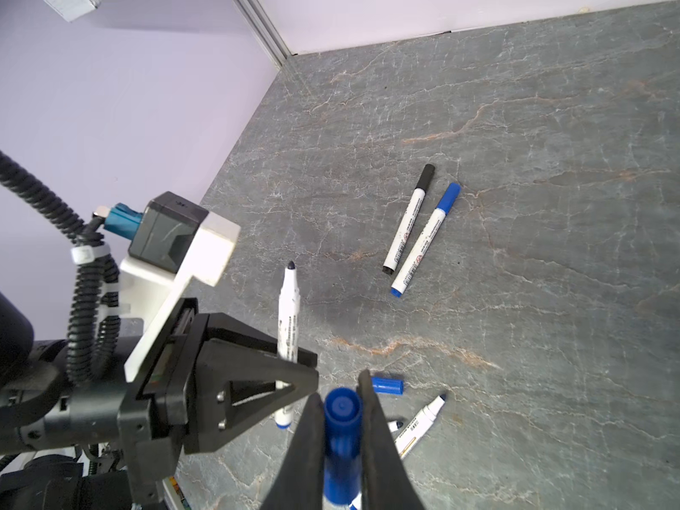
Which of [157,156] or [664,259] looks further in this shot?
[157,156]

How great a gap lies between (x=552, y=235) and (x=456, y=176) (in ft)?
0.379

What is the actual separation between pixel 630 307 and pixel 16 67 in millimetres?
778

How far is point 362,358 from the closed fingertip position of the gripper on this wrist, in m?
0.227

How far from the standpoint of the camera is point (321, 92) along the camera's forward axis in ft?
1.762

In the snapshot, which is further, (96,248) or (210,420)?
(210,420)

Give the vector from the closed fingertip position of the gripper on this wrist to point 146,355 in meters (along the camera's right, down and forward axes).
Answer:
(-0.104, 0.003, 0.061)

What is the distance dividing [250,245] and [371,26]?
424mm

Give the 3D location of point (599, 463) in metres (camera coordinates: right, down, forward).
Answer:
(0.182, 0.137, 0.205)

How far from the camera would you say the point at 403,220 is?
1.104ft

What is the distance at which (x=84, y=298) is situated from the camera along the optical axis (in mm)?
136

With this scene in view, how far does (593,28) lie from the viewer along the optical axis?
321 mm

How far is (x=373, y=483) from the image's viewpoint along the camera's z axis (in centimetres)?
6.2

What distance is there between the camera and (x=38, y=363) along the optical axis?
16.0cm

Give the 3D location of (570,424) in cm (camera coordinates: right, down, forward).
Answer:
(17.3, 11.9, 21.8)

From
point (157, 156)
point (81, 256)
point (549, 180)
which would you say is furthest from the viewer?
point (157, 156)

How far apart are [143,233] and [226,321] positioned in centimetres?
8.5

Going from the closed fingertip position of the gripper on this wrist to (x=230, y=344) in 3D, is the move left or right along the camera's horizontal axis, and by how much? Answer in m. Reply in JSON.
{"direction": "left", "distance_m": 0.070}

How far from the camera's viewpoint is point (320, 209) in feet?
1.396

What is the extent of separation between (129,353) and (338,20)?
0.602 metres

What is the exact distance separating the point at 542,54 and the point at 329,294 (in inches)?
14.92

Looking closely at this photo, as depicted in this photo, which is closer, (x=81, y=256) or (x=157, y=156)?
(x=81, y=256)

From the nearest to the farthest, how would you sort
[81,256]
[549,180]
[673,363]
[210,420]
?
[81,256] < [210,420] < [673,363] < [549,180]

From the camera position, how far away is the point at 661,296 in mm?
218

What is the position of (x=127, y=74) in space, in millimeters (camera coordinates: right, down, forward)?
(-377, -300, 498)

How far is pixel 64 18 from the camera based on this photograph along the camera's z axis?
16.88 inches

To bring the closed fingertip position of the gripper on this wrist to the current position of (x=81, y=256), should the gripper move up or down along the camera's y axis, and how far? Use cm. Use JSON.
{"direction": "up", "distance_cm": 4.7}
